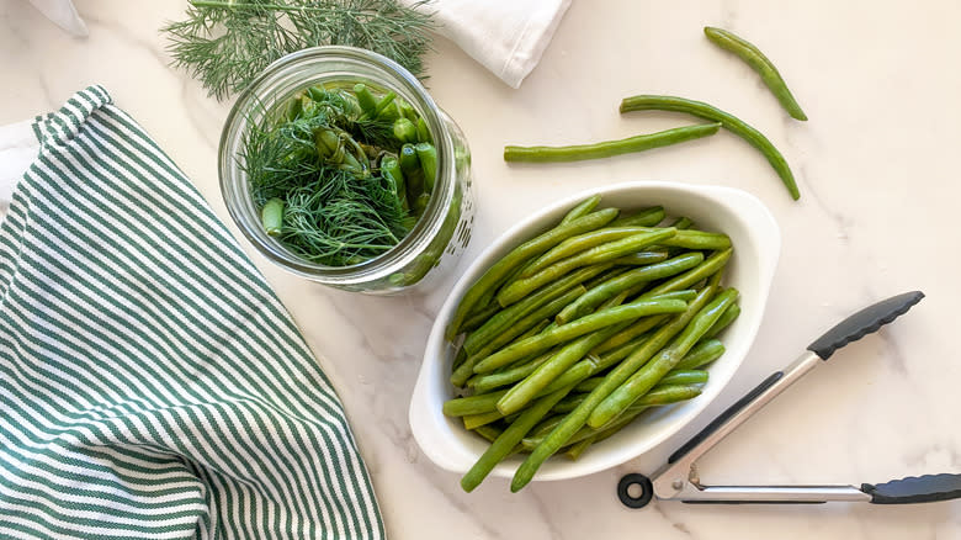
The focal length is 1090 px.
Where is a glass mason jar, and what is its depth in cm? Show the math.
Pixel: (437, 212)
Opposite edges: (258, 79), (452, 261)
Size in the image = sqrt((452 - 258)^2 + (261 - 79)^2) = 266 px
Actual size: about 12.8 cm
Depth = focal length * actual size / size in the image = 1090 * 12.8 / 266 = 52.5 cm
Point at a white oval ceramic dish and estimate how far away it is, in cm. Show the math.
Pixel: (657, 423)
Opposite edges: (420, 445), (771, 220)
Size in the image = sqrt((771 - 420)^2 + (445 - 220)^2) = 417 px
Actual size: about 21.7 cm
Depth = focal length * actual size / size in the image = 1090 * 21.7 / 417 = 56.7 cm
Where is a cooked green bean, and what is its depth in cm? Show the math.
Pixel: (610, 144)
Opposite edges: (504, 159), (716, 132)
Size in the image = sqrt((716 - 504)^2 + (159 - 132)^2) = 214 px
Actual size: about 12.1 cm
Depth = focal length * actual size / size in the image = 1090 * 12.1 / 214 = 61.6 cm
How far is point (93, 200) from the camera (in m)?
0.625
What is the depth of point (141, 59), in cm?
65.1
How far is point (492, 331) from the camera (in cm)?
57.5
